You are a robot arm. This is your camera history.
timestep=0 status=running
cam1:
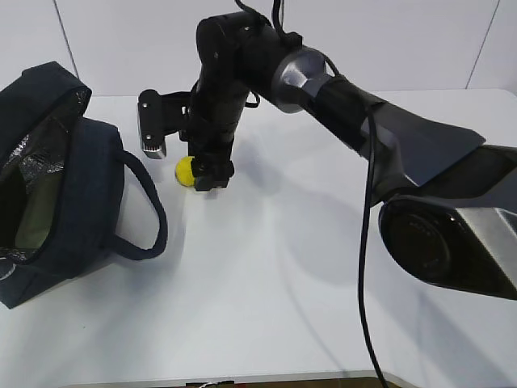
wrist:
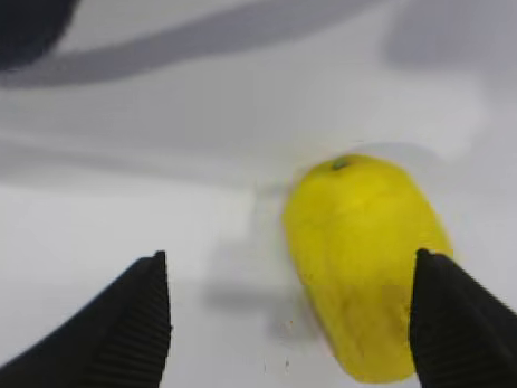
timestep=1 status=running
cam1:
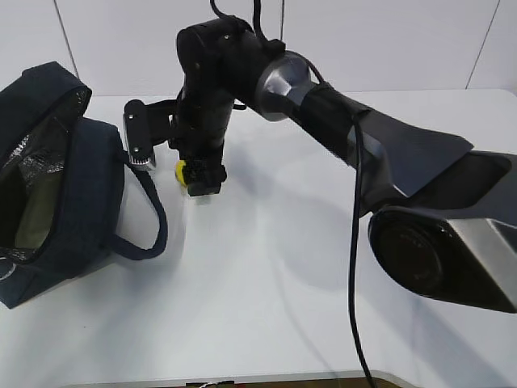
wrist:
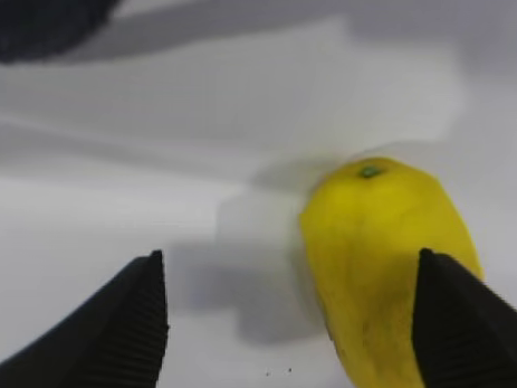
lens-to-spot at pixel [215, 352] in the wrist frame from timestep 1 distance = 0.175 m
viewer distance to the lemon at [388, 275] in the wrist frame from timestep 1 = 0.132 m
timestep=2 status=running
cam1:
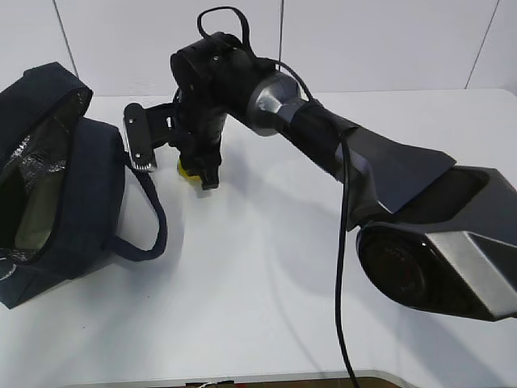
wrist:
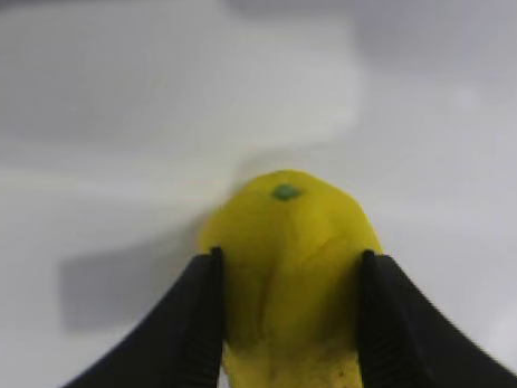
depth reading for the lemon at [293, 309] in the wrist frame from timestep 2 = 0.109 m
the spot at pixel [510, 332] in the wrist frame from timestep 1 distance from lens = 0.084 m
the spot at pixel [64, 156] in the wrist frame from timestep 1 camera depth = 0.149 m
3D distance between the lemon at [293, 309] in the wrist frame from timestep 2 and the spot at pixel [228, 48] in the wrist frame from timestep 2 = 0.068 m
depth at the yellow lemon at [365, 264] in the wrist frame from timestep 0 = 0.143 m
